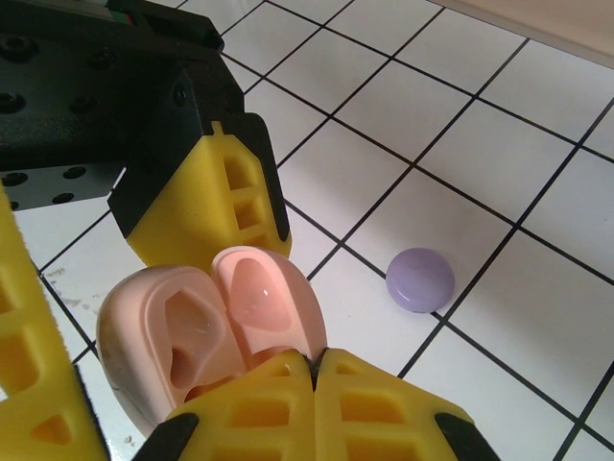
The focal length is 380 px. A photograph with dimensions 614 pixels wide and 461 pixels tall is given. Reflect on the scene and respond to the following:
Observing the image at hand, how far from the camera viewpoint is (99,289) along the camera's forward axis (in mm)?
333

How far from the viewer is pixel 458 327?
27.5 centimetres

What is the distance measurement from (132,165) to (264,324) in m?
0.07

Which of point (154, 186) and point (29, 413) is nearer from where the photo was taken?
point (29, 413)

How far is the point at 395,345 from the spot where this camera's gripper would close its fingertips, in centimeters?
19.9

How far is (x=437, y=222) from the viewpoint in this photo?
0.31m

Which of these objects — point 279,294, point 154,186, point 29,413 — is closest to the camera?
point 29,413

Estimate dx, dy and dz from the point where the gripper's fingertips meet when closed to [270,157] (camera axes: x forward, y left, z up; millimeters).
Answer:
(25, 13, 59)

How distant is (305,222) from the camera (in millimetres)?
332

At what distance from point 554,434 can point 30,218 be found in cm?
48.3

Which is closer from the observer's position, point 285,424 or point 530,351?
point 285,424

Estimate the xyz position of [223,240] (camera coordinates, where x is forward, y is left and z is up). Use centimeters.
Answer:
(10.3, 2.3, -0.2)

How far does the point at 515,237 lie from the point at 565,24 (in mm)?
257

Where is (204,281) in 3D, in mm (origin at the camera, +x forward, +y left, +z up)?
(84, 23, -11)

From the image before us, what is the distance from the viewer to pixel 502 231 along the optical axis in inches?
11.87

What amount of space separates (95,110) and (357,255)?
239mm

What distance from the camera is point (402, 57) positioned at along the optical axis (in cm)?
40.3

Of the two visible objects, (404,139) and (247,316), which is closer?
(247,316)

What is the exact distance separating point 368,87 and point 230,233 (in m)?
0.34

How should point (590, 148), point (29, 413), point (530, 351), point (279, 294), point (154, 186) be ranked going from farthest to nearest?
point (590, 148) → point (530, 351) → point (154, 186) → point (279, 294) → point (29, 413)

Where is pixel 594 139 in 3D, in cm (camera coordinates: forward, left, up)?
(32.5, -25.0, 8.2)

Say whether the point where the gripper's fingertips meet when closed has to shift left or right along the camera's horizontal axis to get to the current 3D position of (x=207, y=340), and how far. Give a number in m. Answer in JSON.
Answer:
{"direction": "left", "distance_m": 0.024}

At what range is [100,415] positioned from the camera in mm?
285

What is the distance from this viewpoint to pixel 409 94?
379 mm

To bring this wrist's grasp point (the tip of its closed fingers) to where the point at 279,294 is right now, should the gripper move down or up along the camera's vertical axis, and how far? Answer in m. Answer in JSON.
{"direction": "up", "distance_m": 0.021}

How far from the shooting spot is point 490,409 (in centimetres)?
24.9

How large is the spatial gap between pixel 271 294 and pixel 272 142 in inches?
12.27
